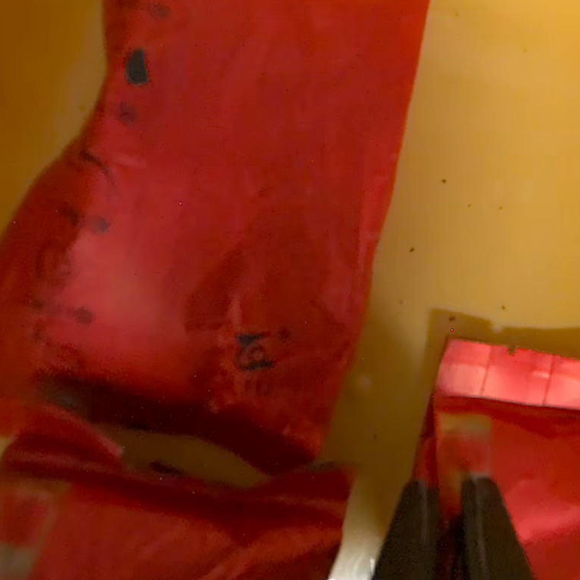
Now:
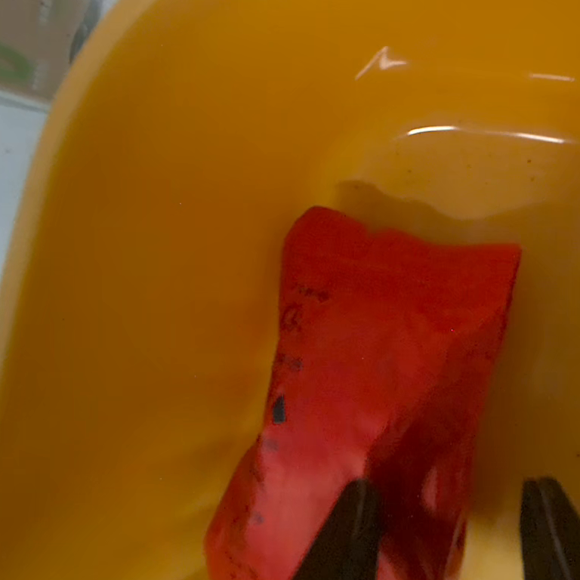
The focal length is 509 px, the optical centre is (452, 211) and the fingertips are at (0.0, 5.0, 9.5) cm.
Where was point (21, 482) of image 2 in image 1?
out of view
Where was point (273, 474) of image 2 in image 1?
[126, 158]
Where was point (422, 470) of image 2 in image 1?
[340, 171]
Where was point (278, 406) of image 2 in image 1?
[134, 62]
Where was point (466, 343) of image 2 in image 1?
[390, 27]
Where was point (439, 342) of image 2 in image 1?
[359, 22]
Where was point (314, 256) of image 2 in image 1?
out of view
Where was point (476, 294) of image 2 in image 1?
out of view
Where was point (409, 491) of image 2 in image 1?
[321, 193]
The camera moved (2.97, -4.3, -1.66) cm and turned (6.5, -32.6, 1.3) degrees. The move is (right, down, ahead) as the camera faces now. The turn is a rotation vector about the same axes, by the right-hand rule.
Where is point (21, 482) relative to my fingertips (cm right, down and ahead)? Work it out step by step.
Match in image 1: out of view, so can't triangulate
Estimated depth ≈ 9.1 cm
Right of the camera ≈ -7.7 cm
Down from the camera ≈ 4.5 cm
Offset = (right, down, depth) − fingertips = (-7.7, 4.5, 9.1) − (0.0, 5.0, 9.5) = (-7.7, -0.5, -0.4) cm
Would closing now pinch that exact spot? no
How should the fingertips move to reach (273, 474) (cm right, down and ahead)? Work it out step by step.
Match in image 1: (126, 158)
Lens distortion: small
Without the rotation = (126, 158) rotated by (-6.5, 32.6, -1.3) degrees = (452, 224)
Parallax in y = 224 − 474 = -250 px
Pixels from centre = 224 − 211 = 13 px
Depth = (focal length × move down − pixels from centre × move ahead) ÷ parallax = (509 × (-4.3) − 13 × (-1.66)) ÷ (-250) = (-2188.7 − (-21.58)) ÷ (-250) = -2167.12 ÷ (-250) = 8.7 cm
Right of the camera ≈ -3.1 cm
Down from the camera ≈ 4.2 cm
Offset = (right, down, depth) − fingertips = (-3.1, 4.2, 8.7) − (0.0, 5.0, 9.5) = (-3.1, -0.8, -0.8) cm
Would closing now pinch that exact spot? maybe
